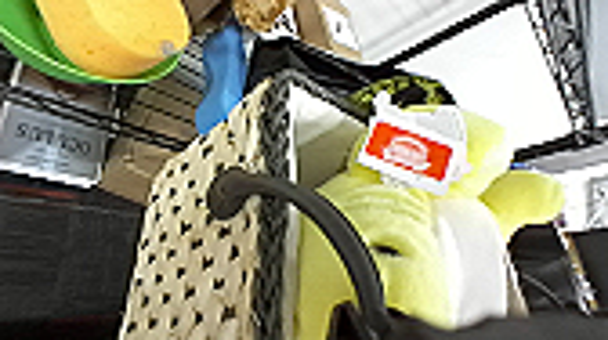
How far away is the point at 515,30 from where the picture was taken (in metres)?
1.435

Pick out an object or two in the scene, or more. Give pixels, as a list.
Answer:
- yellow plush (407, 236)
